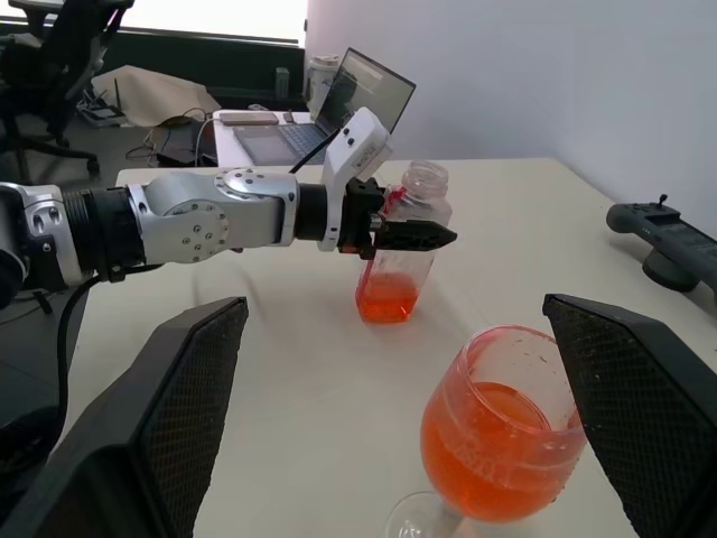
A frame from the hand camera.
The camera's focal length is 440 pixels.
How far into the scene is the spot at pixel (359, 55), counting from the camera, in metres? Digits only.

1.115

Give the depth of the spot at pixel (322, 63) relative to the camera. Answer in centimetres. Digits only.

117.6

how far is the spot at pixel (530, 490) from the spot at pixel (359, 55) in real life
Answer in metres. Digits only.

1.127

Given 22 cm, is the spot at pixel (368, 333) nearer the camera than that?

No

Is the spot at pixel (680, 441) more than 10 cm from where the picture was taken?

No

